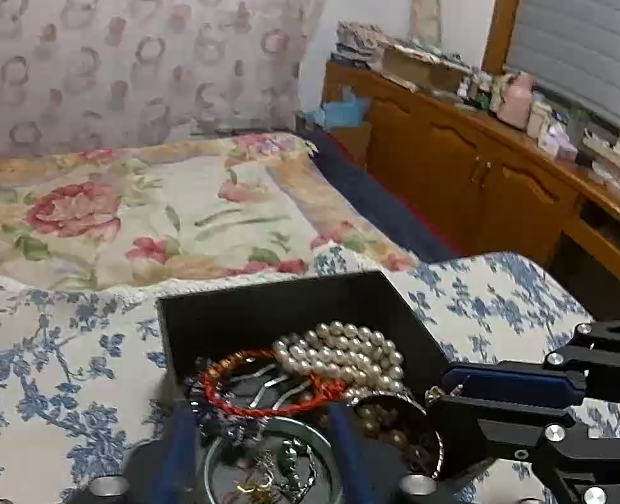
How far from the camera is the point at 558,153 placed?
3.916ft

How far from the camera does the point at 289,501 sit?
159 mm

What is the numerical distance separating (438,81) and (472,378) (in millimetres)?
1725

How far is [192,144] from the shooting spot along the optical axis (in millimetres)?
1248

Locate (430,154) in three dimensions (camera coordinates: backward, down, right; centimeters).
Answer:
(-159.2, -42.2, 51.4)

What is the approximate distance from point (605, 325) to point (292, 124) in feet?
7.061

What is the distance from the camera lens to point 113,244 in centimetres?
74.8

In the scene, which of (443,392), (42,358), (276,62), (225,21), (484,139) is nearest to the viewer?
(443,392)

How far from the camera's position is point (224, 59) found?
1.795 meters

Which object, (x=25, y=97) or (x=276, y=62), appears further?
(x=276, y=62)

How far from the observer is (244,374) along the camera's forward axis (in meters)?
0.206

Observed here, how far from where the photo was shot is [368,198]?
1118 mm

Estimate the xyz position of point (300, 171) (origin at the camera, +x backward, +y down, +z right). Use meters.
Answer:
(-1.180, -0.243, -0.027)

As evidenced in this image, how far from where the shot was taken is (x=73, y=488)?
0.456ft

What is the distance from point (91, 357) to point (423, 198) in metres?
1.617

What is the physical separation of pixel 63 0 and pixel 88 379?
1859 mm

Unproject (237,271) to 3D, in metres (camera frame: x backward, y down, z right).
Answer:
(-0.734, 0.035, -0.136)

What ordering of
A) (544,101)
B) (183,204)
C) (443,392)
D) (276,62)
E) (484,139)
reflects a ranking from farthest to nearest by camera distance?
(276,62)
(544,101)
(484,139)
(183,204)
(443,392)

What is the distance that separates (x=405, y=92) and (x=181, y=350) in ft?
5.688

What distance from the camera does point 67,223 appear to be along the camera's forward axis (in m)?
0.800

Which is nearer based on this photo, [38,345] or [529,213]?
[38,345]

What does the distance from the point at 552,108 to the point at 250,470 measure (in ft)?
6.102

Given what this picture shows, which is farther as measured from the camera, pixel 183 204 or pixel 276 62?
pixel 276 62
